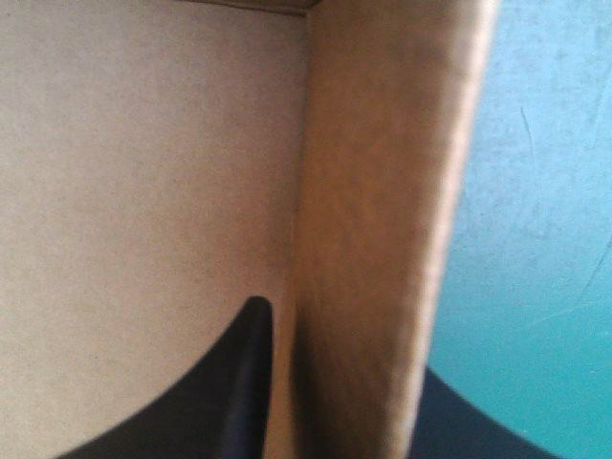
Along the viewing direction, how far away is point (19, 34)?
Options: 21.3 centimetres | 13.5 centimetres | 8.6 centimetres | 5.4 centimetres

13.5 centimetres

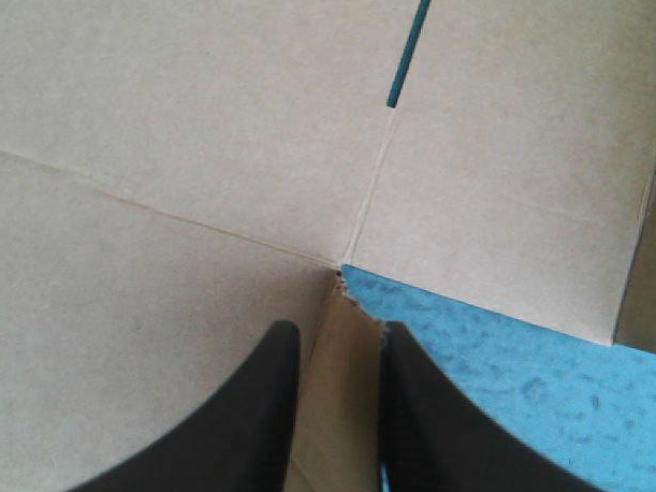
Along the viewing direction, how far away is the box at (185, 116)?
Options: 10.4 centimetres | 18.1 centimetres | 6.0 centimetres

18.1 centimetres

